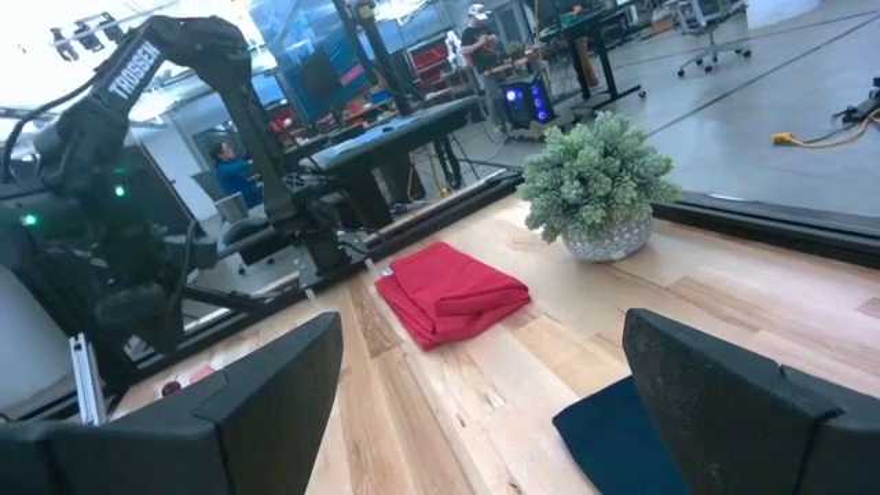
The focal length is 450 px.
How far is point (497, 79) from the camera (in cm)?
424.0
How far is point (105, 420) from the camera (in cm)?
60.8
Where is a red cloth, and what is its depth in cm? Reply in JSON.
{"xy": [450, 277], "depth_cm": 57.1}
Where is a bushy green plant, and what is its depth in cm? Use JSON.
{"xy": [594, 184], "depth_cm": 40.0}
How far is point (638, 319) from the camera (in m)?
0.101
